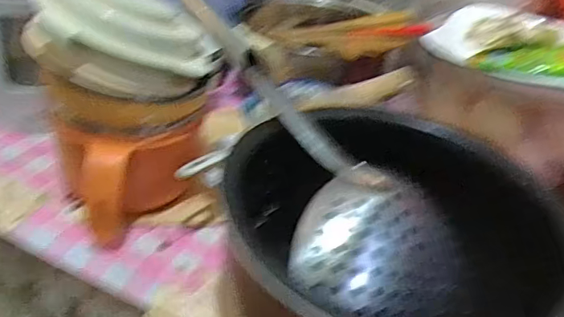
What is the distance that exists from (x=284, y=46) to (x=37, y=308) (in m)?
0.398

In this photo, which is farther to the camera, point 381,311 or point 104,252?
point 104,252

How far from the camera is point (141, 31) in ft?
1.168

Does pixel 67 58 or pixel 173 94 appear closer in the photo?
pixel 67 58

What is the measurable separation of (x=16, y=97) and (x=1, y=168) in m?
0.090

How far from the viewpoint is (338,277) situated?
0.929 ft

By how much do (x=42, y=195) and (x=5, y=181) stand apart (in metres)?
0.041

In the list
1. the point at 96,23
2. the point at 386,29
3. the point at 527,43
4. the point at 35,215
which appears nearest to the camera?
the point at 96,23

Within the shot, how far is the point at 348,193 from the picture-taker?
30.8 cm

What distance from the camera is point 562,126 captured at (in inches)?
17.77

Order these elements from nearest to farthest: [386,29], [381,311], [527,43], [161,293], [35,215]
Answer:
[381,311], [161,293], [35,215], [527,43], [386,29]

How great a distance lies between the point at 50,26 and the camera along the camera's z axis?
0.328m

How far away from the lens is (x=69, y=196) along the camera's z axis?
43.7cm

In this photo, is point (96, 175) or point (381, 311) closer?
point (381, 311)

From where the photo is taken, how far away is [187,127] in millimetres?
432

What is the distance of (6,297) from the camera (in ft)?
1.405

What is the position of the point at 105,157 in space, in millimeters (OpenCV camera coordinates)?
(-138, -1, 368)

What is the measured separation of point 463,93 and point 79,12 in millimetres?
354

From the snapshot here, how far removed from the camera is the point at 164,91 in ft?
1.263

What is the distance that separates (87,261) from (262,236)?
145 millimetres

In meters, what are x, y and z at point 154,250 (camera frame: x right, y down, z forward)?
(-0.111, 0.081, 0.417)

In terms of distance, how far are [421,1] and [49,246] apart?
2.097 ft

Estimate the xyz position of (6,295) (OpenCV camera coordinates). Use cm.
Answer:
(-25.2, 12.6, 42.9)
